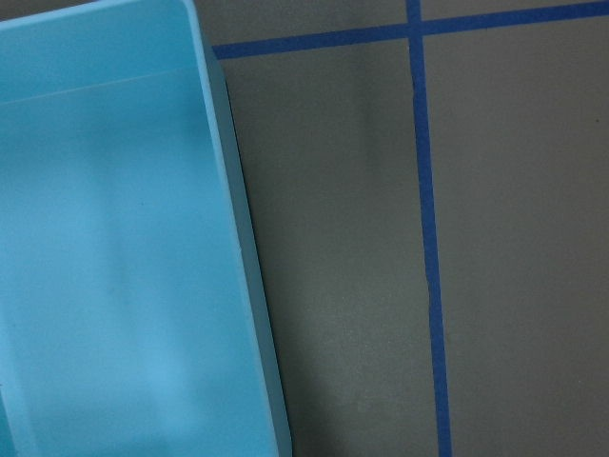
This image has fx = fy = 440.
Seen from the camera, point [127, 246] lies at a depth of 13 inches.
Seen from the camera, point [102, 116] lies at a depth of 13 inches.
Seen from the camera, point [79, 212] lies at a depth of 13 inches.
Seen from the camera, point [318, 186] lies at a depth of 13 inches.
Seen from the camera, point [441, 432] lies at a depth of 14 inches.
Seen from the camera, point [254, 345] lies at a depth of 10 inches.
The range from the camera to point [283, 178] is 13 inches.
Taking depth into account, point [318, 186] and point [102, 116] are 7 inches apart.
